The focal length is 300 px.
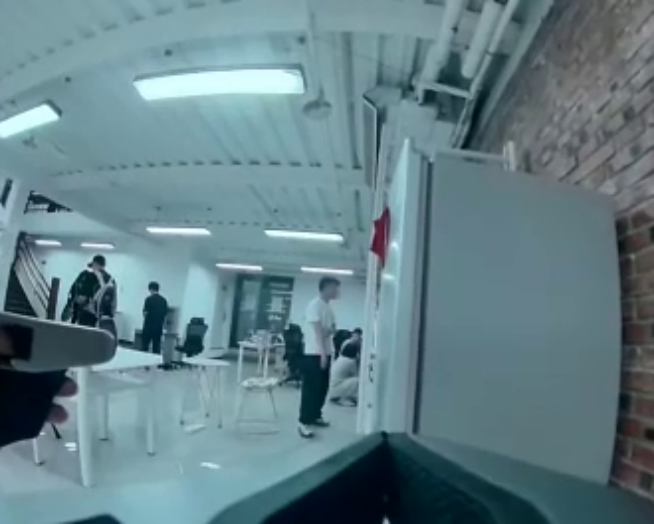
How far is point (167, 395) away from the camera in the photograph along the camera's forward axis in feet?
12.372

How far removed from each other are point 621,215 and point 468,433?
0.704 metres

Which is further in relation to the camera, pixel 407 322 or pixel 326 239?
pixel 326 239

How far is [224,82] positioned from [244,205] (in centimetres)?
257.8

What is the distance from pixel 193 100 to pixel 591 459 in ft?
10.954

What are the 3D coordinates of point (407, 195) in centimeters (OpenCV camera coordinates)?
(15.4, -13.3, 57.1)

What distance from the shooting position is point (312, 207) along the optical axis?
163.80 inches

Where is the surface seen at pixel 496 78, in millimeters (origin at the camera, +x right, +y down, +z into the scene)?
(1007, -1198, 1554)

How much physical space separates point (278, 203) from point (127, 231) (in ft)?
8.406

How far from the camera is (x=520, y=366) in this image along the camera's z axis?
47.6cm

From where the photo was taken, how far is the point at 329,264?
4334mm

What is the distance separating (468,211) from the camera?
556 mm

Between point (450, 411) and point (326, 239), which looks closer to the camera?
point (450, 411)

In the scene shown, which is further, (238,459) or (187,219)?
(187,219)

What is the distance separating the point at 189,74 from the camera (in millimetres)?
1723

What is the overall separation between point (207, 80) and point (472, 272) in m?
1.999

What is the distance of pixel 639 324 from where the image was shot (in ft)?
1.511

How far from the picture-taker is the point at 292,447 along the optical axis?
2464 mm

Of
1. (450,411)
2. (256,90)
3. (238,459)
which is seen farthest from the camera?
(238,459)

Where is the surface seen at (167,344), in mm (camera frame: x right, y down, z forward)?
(-2599, 1261, 4626)

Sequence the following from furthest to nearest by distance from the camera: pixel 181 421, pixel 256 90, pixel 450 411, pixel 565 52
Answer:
pixel 181 421, pixel 256 90, pixel 565 52, pixel 450 411

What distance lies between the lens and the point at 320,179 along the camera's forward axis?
3.388m

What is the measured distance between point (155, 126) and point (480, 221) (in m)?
3.432
